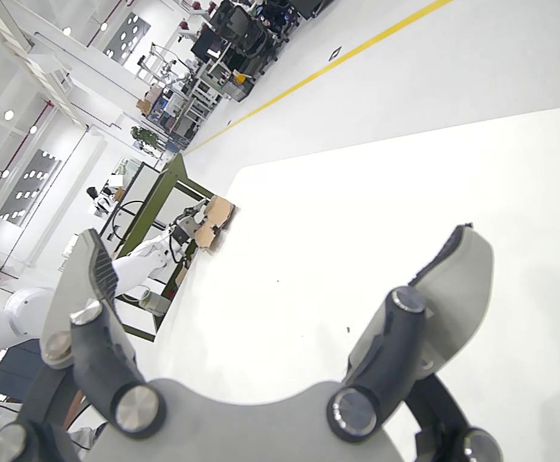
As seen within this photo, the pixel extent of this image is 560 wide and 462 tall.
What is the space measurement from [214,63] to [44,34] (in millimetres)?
2322

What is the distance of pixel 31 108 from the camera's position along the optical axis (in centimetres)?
407.6

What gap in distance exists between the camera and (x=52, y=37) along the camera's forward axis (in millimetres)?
3145

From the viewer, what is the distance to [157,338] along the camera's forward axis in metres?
0.76

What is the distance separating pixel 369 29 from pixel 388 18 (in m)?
0.14

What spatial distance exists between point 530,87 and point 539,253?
1000mm

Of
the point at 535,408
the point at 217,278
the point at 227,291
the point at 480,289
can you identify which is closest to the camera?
the point at 480,289

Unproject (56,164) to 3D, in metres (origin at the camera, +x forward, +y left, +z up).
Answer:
(4.411, 3.685, 1.089)

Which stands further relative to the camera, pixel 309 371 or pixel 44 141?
pixel 44 141

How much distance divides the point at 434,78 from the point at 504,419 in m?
1.38

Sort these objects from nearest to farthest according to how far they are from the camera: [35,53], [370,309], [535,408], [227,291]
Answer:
[535,408], [370,309], [227,291], [35,53]

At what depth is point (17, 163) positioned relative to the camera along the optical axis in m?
4.12

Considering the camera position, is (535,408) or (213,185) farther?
(213,185)

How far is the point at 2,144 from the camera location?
3.91m

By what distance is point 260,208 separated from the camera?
624mm

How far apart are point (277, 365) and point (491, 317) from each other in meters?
0.26

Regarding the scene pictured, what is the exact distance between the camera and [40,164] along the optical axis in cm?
431.6

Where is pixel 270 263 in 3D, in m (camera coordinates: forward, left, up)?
(0.505, 0.014, -0.050)

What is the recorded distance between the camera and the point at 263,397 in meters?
0.39

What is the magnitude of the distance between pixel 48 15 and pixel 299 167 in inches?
200.91

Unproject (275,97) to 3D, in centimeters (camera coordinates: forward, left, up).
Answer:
(252.5, 2.3, 123.7)

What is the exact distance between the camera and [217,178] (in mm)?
2716

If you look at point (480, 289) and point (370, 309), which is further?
point (370, 309)
